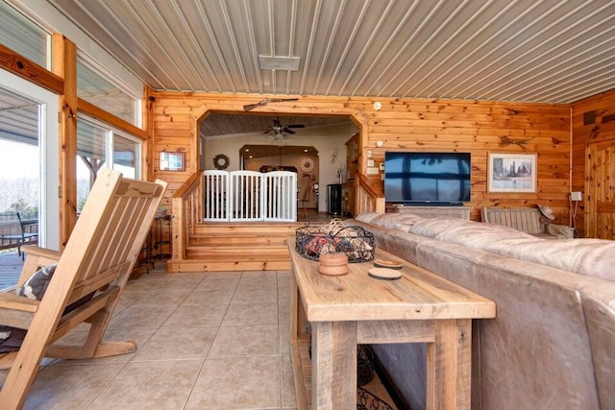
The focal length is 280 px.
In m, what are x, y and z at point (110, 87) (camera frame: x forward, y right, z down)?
(3.51, -2.48, -1.47)

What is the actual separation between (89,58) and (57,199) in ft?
5.23

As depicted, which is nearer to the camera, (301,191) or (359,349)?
(359,349)

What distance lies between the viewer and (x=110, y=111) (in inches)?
138

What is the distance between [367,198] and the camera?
4504mm

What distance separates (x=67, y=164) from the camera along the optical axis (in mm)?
2715

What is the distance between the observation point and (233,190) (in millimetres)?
5348

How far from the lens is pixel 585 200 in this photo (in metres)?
4.73

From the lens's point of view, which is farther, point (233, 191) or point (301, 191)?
point (301, 191)

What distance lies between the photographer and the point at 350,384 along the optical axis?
29.0 inches

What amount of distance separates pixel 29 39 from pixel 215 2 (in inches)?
63.3

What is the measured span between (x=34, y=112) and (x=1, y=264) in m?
1.27

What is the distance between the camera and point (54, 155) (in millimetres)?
2582

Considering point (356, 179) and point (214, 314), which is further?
point (356, 179)

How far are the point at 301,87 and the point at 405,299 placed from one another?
4180mm

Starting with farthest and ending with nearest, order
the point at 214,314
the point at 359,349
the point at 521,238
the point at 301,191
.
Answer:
the point at 301,191 > the point at 214,314 > the point at 359,349 > the point at 521,238

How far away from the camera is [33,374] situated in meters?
1.16

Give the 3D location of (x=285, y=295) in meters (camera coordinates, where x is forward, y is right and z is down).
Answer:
(2.86, -0.22, 0.92)

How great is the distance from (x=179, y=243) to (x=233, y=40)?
2.60 metres

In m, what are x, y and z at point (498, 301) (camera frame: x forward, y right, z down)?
(0.73, 0.50, 0.25)

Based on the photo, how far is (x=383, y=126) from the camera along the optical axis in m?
4.82

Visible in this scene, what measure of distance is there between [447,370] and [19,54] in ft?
11.2

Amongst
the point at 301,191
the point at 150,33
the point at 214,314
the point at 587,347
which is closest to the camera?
the point at 587,347
